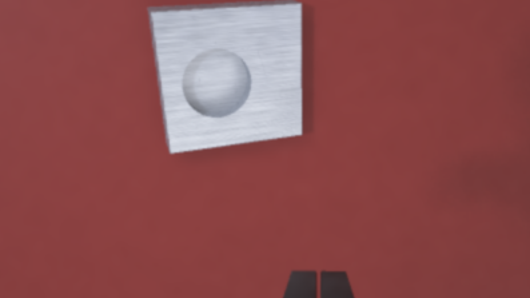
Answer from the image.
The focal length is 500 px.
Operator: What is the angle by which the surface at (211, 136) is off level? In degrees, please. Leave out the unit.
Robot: 0
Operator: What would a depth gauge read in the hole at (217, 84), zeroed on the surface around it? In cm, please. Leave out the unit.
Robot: 0.9
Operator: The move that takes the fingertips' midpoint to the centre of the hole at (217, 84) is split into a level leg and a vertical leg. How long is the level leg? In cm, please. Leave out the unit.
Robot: 1.3
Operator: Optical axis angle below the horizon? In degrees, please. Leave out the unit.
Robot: 62
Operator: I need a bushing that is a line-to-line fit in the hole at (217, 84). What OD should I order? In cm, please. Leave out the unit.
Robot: 3.7
